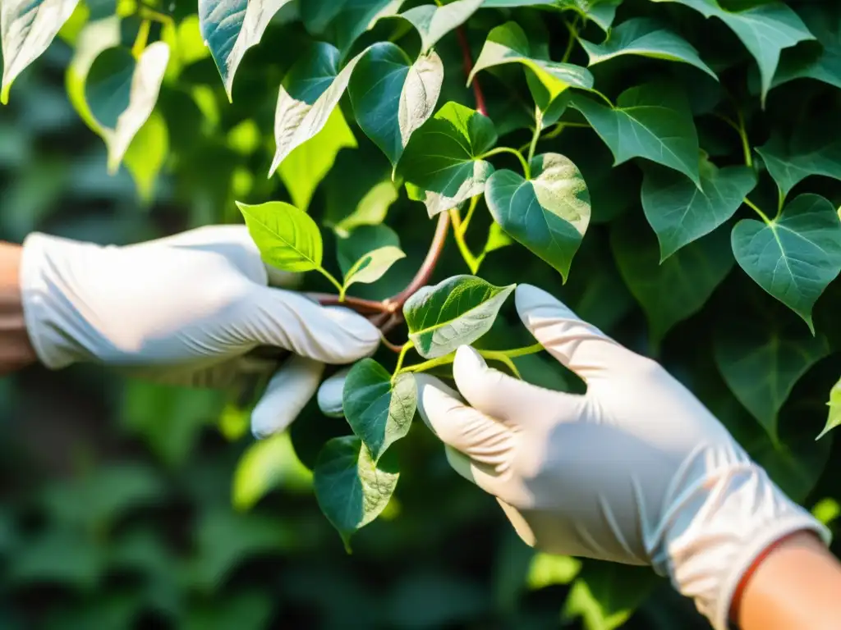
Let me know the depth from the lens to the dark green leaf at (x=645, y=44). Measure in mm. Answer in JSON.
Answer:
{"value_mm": 626}
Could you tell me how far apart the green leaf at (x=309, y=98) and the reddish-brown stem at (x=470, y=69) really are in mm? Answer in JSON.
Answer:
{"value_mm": 90}
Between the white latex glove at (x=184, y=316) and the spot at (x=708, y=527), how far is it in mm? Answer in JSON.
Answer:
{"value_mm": 312}
